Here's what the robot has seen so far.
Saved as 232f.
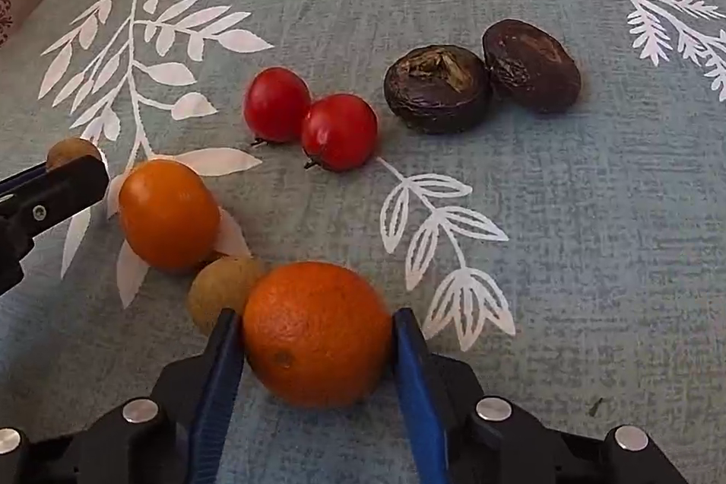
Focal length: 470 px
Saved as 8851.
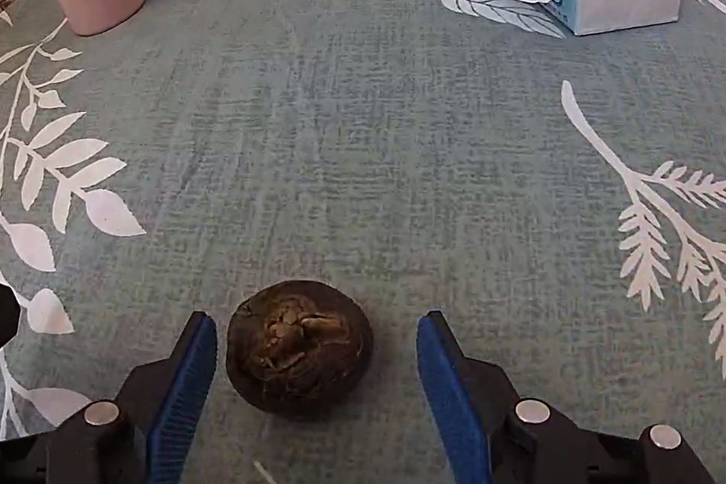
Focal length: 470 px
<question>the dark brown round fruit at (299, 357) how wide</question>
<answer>0.040 m</answer>
